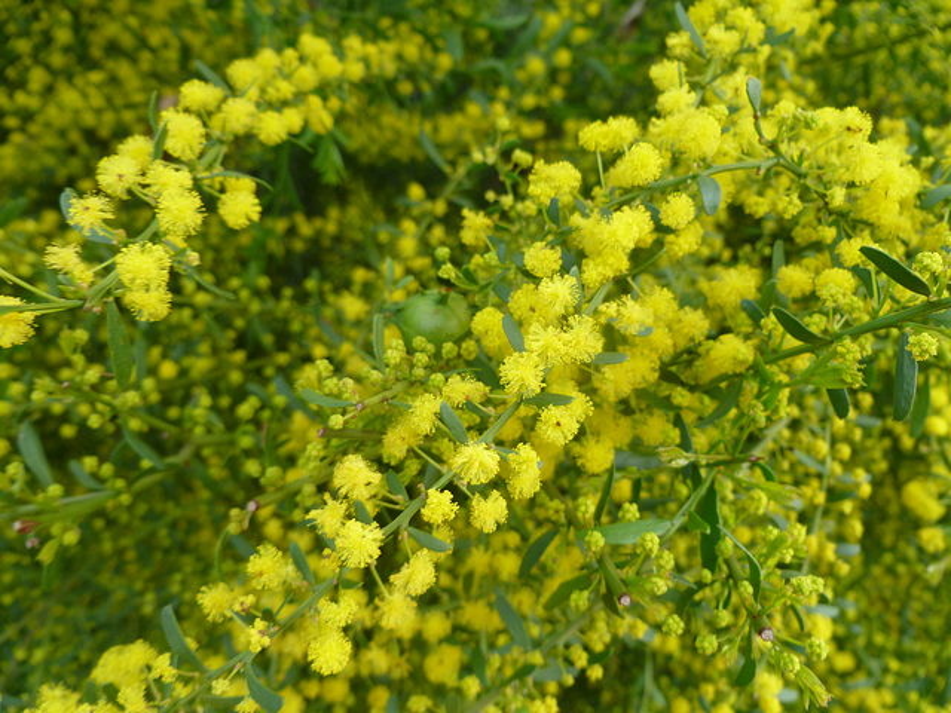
Input: How wide must the gripper open to fit around the small green leaflet at 905,381?
Output: ~0.5 cm
Input: What is the true length of the small green leaflet at 905,381, not its size in pixels?
Output: ~1.8 cm
